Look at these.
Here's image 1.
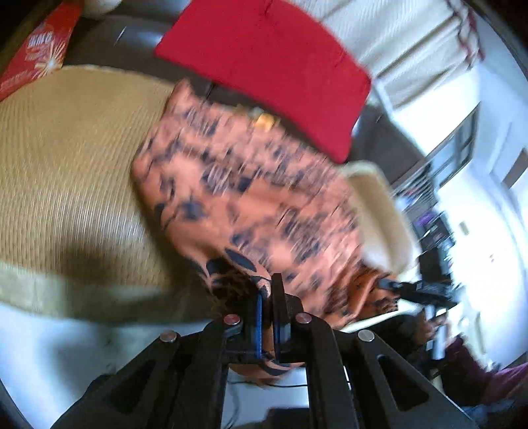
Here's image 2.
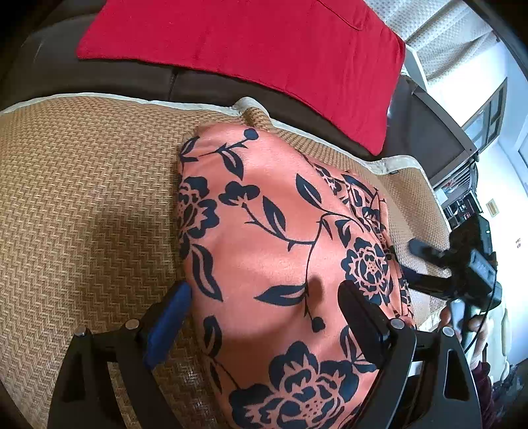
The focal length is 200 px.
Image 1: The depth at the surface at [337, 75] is 23 in.
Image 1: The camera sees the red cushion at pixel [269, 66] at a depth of 18 in.
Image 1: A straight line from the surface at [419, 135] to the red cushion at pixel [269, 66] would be 58 in long.
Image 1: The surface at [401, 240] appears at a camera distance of 27 in.
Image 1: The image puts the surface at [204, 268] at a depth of 5 in.
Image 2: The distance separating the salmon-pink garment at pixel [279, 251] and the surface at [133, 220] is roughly 5 in.
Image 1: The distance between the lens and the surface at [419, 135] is 47 in.
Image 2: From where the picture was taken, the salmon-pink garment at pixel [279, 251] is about 5 in away.
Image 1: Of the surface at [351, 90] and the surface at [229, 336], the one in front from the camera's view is the surface at [229, 336].
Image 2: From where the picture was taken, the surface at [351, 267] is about 6 in away.
